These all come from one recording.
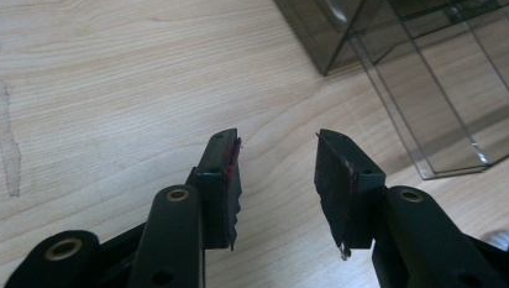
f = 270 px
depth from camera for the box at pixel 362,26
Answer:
Judging by eye, the box at pixel 362,26 is 13.6 cm from the camera.
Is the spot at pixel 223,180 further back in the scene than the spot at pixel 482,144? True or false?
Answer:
False.
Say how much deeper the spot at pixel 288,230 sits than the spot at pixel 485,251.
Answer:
How much farther the spot at pixel 288,230 is than the spot at pixel 485,251 from the camera: 8.4 cm.
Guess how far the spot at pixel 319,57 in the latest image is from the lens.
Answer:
The estimated depth of the spot at pixel 319,57 in the latest image from the camera is 17.7 cm.
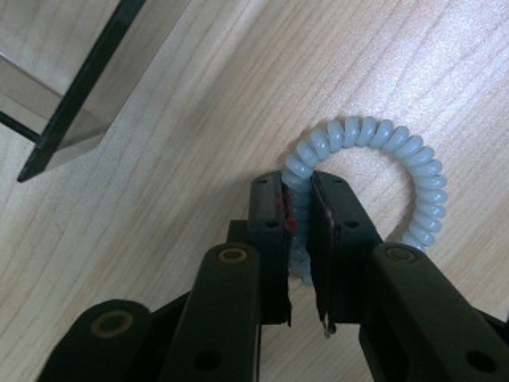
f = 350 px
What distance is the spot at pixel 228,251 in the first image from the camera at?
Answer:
The distance between the lens and the spot at pixel 228,251 in the first image is 13.8 cm.
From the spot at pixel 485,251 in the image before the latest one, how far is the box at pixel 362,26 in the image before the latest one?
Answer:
Going straight from the spot at pixel 485,251 in the image before the latest one to the box at pixel 362,26 in the image before the latest one covers 11.3 cm.
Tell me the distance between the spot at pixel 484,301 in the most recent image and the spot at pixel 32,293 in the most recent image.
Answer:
The 3D distance between the spot at pixel 484,301 in the most recent image and the spot at pixel 32,293 in the most recent image comes to 15.4 cm.
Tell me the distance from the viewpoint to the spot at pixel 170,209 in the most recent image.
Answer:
The camera is separated from the spot at pixel 170,209 in the most recent image by 11.0 cm.
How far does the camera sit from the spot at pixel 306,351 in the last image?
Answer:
Measured from the camera, the spot at pixel 306,351 in the last image is 12.0 cm away.
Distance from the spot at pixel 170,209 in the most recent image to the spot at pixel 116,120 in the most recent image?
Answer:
From the spot at pixel 116,120 in the most recent image to the spot at pixel 170,209 in the most recent image it is 3.1 cm.
